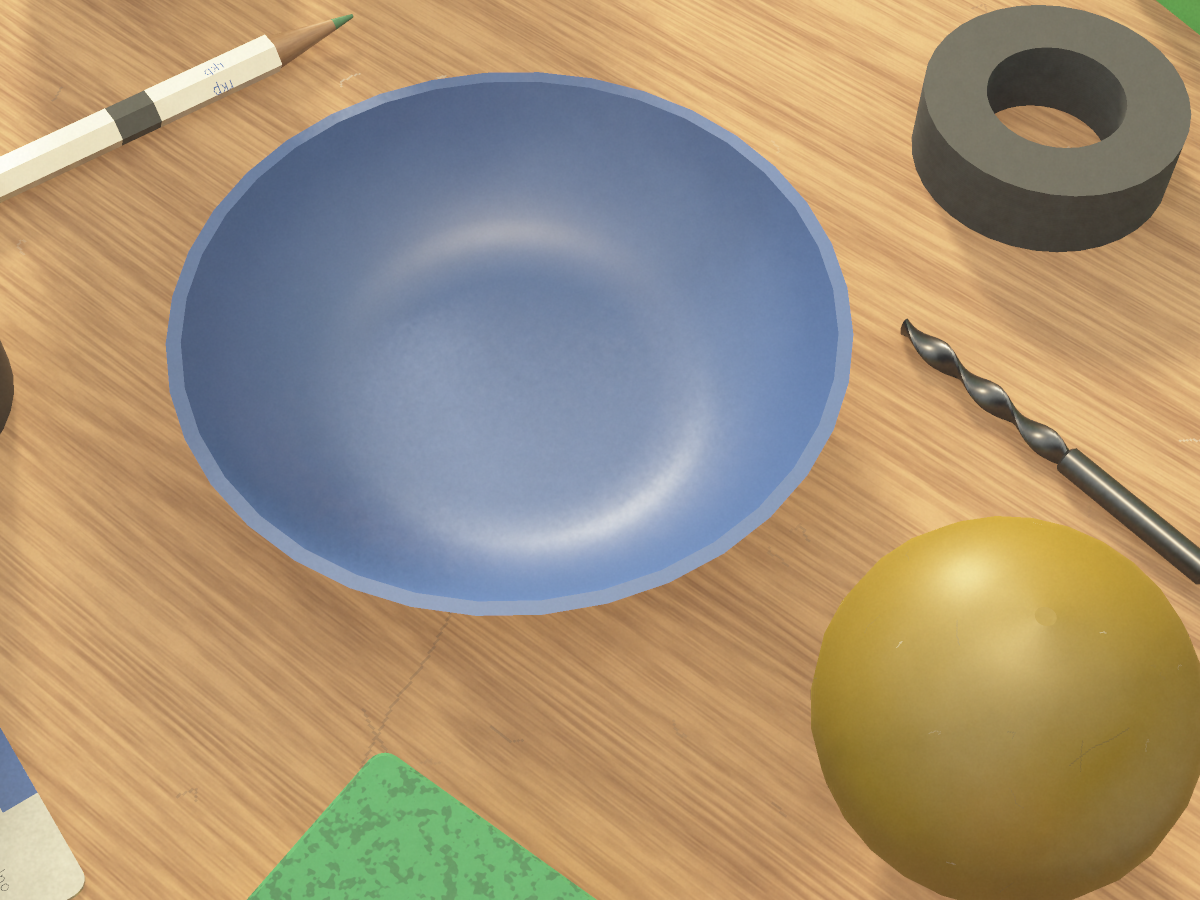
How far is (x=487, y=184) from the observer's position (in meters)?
0.41

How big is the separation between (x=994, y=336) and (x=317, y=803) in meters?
0.18

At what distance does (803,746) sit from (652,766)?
0.03 metres

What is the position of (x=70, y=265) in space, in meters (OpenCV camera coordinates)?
(-0.120, -0.042, 0.410)

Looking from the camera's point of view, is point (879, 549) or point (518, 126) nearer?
point (879, 549)

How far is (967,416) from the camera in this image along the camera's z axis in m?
0.39

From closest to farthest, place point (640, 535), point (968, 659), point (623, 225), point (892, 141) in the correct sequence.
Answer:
point (968, 659), point (640, 535), point (623, 225), point (892, 141)

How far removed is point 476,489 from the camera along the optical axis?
0.37 meters

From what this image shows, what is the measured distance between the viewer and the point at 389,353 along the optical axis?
0.39 metres

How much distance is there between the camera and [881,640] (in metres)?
0.29

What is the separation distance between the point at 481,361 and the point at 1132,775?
0.17 m

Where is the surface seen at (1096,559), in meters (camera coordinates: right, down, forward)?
(0.081, 0.018, 0.297)

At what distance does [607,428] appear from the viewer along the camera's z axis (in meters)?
0.38

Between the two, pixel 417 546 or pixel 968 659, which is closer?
pixel 968 659

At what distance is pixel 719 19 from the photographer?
1.497 feet

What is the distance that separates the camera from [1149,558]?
1.212 feet
